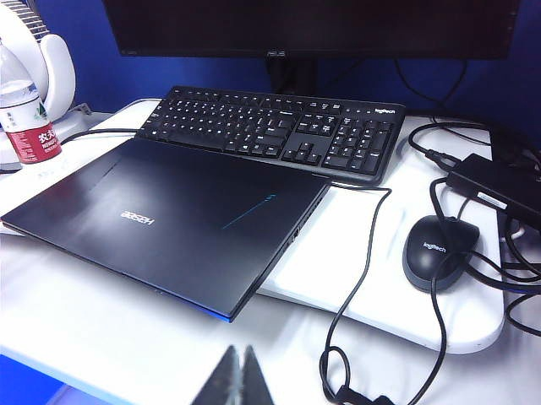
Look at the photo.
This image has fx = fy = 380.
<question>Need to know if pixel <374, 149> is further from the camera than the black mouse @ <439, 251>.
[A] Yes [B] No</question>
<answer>[A]</answer>
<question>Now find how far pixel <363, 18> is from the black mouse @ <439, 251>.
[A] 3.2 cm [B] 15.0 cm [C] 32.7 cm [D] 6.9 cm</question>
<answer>[C]</answer>
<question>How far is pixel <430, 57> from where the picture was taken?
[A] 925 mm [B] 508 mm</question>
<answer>[B]</answer>
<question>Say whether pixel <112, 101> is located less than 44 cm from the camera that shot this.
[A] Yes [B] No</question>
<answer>[B]</answer>
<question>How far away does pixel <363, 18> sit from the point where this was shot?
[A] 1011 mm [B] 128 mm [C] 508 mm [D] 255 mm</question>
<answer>[C]</answer>
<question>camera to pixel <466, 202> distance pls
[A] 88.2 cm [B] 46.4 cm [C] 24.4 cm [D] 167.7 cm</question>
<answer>[B]</answer>
